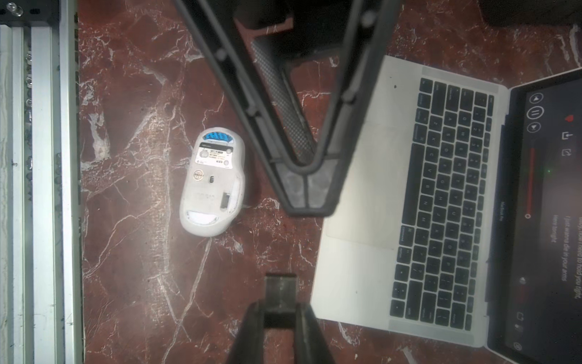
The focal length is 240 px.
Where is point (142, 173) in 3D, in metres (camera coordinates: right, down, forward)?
(-0.172, -0.009, 0.268)

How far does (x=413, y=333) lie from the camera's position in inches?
11.46

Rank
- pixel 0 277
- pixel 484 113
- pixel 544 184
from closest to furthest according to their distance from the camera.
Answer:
pixel 0 277 → pixel 544 184 → pixel 484 113

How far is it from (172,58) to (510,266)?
46.0 centimetres

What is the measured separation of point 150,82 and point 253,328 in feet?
0.973

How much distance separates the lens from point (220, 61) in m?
0.063

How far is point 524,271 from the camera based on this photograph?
285 mm

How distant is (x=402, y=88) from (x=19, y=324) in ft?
1.638

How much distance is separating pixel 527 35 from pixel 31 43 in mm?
645

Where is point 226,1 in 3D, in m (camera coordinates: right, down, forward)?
(-0.018, -0.046, 0.064)

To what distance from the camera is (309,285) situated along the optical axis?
11.33 inches

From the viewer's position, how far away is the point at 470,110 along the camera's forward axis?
32.2 cm

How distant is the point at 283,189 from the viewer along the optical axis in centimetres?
7.1

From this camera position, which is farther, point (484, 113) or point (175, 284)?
point (484, 113)

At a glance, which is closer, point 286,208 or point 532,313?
point 286,208

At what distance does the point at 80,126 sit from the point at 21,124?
6.2cm

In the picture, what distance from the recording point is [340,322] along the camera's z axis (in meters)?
0.290

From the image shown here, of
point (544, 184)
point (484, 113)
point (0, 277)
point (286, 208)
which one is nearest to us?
point (286, 208)

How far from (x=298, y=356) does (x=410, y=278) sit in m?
0.262

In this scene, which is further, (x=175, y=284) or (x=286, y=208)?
(x=175, y=284)

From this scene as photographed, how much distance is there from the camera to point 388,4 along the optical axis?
2.02 inches

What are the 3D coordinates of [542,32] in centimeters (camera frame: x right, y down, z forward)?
(35.3, -19.6, 35.7)

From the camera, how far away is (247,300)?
0.276m
